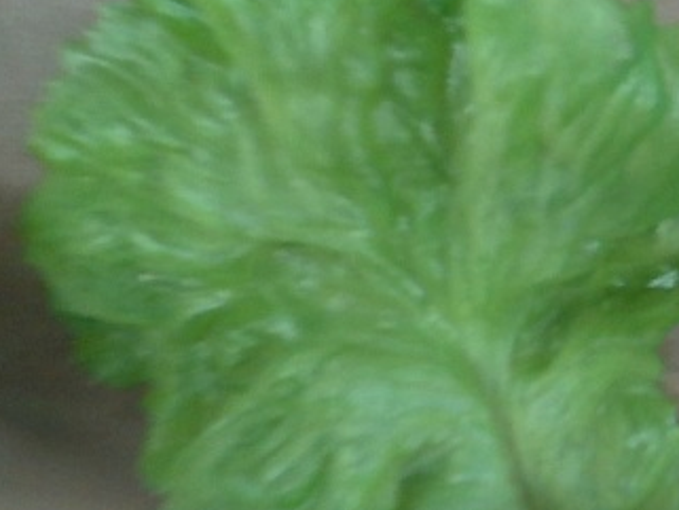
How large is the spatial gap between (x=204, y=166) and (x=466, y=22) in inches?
1.93

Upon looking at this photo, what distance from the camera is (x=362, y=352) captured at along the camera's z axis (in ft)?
0.457

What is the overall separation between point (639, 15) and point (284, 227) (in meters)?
0.068

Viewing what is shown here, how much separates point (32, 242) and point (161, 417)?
1.52 inches

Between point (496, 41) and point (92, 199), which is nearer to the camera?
point (496, 41)

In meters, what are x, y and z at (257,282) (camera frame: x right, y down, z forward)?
(-0.013, 0.005, 0.143)

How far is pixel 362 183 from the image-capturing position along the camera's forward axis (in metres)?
0.135

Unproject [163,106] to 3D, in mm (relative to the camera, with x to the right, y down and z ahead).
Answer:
(-28, -24, 142)

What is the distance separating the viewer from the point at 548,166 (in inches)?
4.94

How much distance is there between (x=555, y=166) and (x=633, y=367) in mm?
40

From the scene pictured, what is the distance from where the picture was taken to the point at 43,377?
171mm

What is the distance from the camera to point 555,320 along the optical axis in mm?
135

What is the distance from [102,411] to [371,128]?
3.24 inches

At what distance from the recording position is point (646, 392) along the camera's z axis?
13.9 centimetres

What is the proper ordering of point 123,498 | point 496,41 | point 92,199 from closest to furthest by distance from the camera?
point 496,41, point 92,199, point 123,498

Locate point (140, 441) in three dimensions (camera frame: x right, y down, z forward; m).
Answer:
(-0.039, 0.037, 0.171)

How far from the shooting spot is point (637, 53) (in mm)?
121

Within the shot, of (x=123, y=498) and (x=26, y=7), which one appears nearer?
(x=26, y=7)

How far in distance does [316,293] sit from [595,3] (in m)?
0.065

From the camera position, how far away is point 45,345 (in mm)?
169

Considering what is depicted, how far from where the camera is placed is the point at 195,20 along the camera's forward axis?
0.450ft

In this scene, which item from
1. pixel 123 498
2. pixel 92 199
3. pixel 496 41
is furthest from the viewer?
pixel 123 498

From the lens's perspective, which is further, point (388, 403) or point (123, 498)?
point (123, 498)
